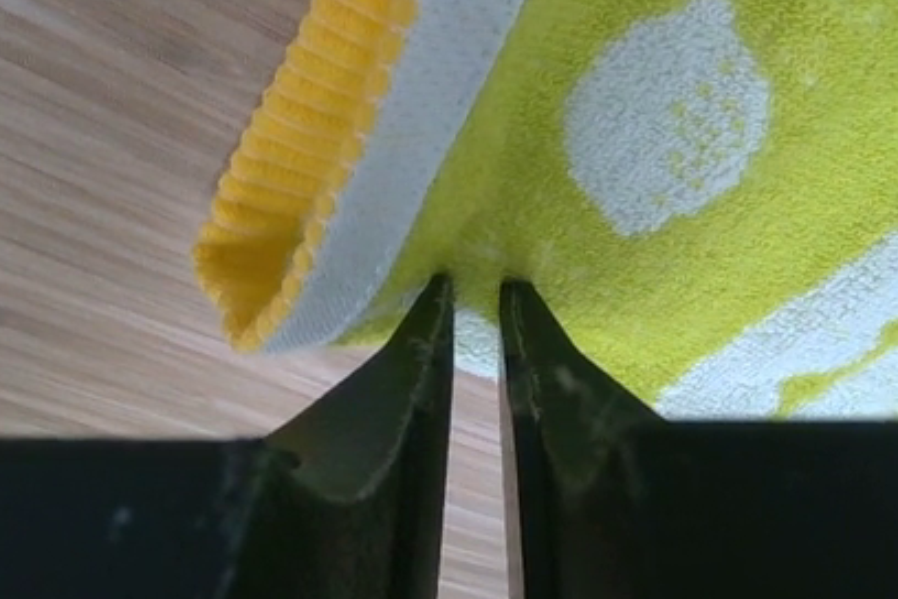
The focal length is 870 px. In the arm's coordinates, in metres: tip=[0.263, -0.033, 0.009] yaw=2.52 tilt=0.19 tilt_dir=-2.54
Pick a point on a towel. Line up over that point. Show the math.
Towel: pixel (753, 16)
Spot straight below the gripper: (480, 297)
Gap right in the image: about 0.036 m
Gap up in the image: about 0.054 m
Image right, in the arm's axes = (cos(yaw), sin(yaw)) = (cos(2.52), sin(2.52)) = (-0.813, 0.582)
Image up, in the arm's axes = (-sin(yaw), cos(yaw)) = (-0.582, -0.813)
Move = gap right * image right + gap up * image up = 0.036 * (-0.813, 0.582) + 0.054 * (-0.582, -0.813) = (-0.061, -0.023) m
Goal = tip + move = (0.263, -0.033) + (-0.061, -0.023) = (0.202, -0.056) m
Distance to move = sqrt((-0.061)^2 + (-0.023)^2) = 0.065 m
Lined up to begin with (within 0.02 m)? 0.065 >= 0.02, so no
